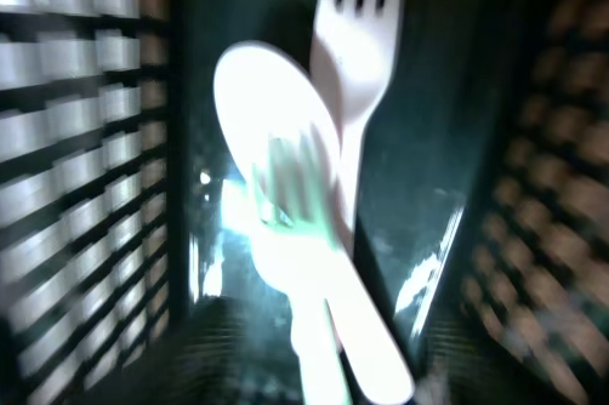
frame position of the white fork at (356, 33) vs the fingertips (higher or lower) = higher
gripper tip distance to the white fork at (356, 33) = 8cm
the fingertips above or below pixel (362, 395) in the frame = above
